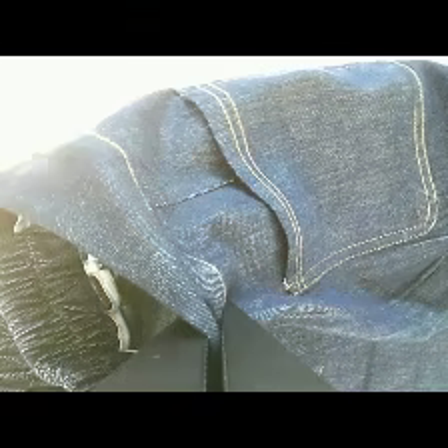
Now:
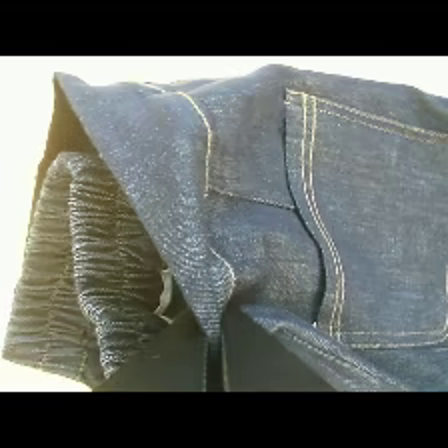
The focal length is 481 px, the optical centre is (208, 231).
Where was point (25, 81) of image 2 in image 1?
out of view
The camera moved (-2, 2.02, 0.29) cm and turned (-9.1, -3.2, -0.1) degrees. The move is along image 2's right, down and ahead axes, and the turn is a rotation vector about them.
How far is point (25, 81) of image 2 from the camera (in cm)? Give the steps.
In image 1: out of view, so can't triangulate
Estimated depth: about 24.9 cm
